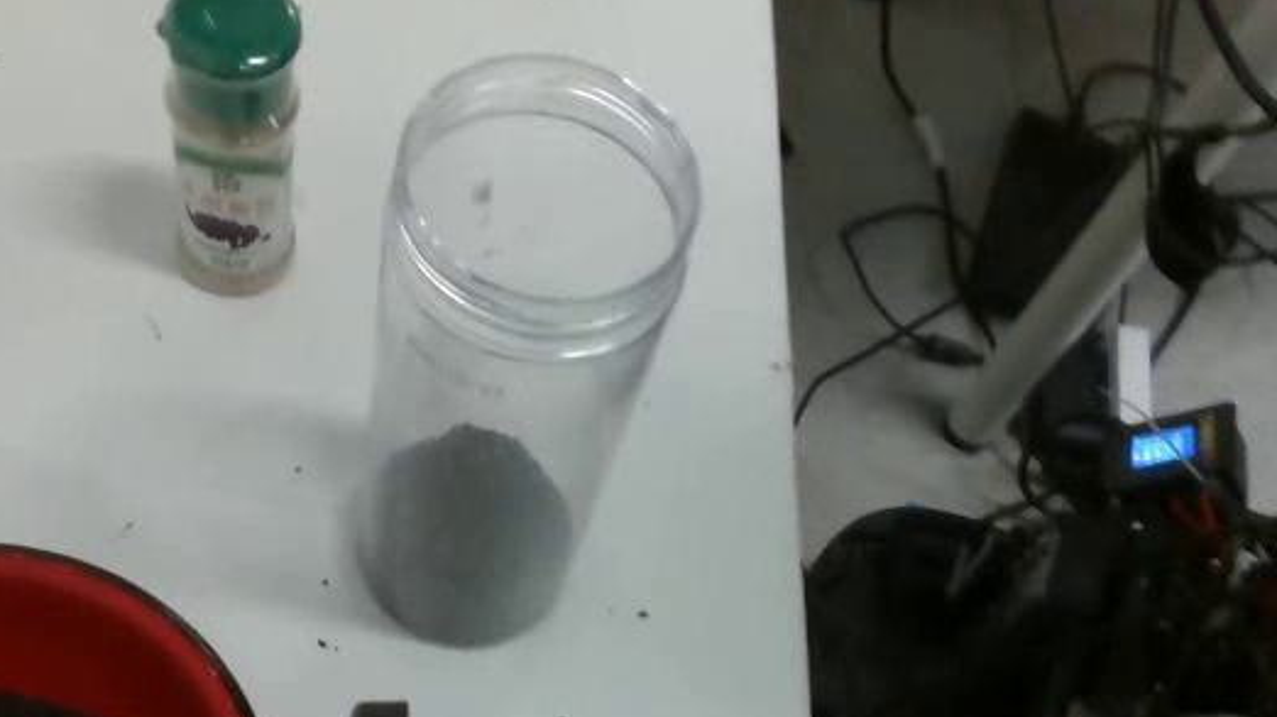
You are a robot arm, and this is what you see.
Not the length, the width: how wide is the jar?
0.060 metres
Length of the straight line joining the jar at (529,358) and the bowl at (8,612)?
0.163 metres
Of the jar and the bowl, which is a longer way from the camera?
the bowl
